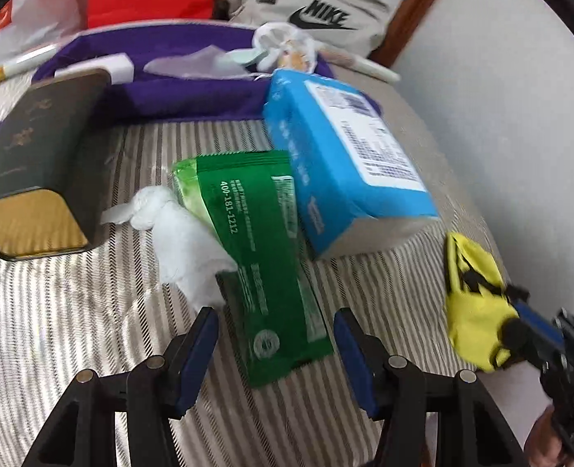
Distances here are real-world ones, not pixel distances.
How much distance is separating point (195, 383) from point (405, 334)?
0.599 ft

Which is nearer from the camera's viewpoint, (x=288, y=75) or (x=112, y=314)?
(x=112, y=314)

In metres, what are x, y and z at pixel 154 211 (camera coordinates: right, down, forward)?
(-0.080, -0.014, 0.139)

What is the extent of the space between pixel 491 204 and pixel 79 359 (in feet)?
2.28

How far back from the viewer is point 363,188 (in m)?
0.15

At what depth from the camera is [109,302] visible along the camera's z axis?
0.12 meters

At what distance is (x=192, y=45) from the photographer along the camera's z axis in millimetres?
267

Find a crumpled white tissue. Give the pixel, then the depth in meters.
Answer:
(186, 242), 0.127 meters

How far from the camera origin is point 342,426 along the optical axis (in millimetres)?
137

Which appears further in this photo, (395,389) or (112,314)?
(112,314)

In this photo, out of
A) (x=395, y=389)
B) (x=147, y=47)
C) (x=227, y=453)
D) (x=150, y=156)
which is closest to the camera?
(x=395, y=389)

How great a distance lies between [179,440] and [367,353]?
11.9cm

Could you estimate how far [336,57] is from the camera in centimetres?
38.9

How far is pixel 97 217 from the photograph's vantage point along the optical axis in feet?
0.45

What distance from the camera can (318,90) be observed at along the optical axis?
190 millimetres

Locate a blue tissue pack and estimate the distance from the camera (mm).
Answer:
[342,168], 149 mm

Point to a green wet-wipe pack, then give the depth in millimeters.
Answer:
(256, 251), 141 millimeters

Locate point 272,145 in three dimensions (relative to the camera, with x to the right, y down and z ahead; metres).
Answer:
(-0.013, -0.080, 0.221)

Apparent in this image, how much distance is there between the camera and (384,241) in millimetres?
189

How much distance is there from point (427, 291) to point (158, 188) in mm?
252
